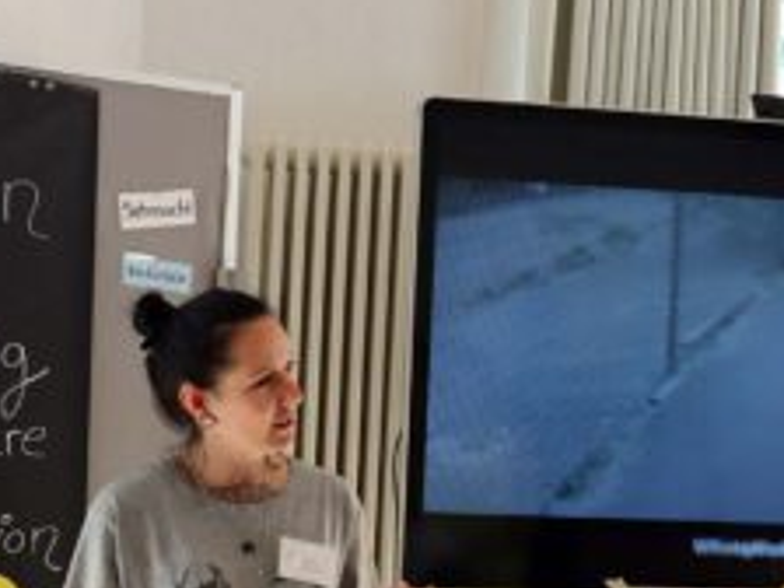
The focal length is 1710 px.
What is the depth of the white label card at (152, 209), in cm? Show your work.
Opposite edges: (117, 212), (197, 207)
True size ≈ 14.2 cm
Apparent size = sqrt((197 - 117)^2 + (212 - 207)^2) = 80 px
Depth = focal length * true size / apparent size = 1710 * 14.2 / 80 = 303.5 cm
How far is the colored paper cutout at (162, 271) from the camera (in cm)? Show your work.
Opposite edges: (120, 270), (196, 276)
True size ≈ 13.6 cm
Apparent size = sqrt((196 - 120)^2 + (276 - 270)^2) = 76 px
Depth = focal length * true size / apparent size = 1710 * 13.6 / 76 = 306.0 cm
